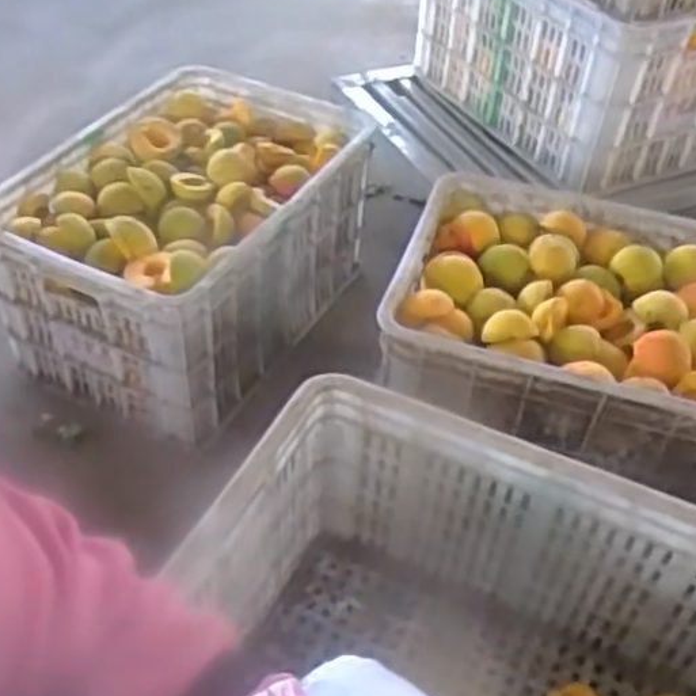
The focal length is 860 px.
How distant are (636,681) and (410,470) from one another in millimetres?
315

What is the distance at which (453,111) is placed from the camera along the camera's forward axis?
147.7cm

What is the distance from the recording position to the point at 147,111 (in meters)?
1.28

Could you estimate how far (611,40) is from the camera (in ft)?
4.68

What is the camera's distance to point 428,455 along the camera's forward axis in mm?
906

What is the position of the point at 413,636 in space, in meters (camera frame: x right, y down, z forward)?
(0.076, 0.336, 0.980)

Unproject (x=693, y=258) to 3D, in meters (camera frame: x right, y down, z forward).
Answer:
(0.378, -0.097, 0.963)

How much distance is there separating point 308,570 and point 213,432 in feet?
0.75

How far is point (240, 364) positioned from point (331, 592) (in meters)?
0.34

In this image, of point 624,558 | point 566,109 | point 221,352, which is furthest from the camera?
point 566,109

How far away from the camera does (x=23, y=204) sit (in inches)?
45.10

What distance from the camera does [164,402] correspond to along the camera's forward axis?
3.673 feet

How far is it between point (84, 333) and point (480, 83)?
33.66 inches

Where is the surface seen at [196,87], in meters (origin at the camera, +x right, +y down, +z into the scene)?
(-0.238, -0.406, 1.358)

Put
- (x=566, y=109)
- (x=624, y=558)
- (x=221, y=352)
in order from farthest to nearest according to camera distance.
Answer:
(x=566, y=109), (x=221, y=352), (x=624, y=558)

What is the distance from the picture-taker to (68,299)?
1.07m

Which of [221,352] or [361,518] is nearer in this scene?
[361,518]

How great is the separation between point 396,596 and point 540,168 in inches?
31.11

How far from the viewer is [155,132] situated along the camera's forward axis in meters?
1.17

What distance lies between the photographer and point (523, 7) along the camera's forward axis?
4.682ft

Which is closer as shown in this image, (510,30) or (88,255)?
(88,255)

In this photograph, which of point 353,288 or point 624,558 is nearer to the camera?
point 624,558

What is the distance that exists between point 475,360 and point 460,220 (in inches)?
9.95
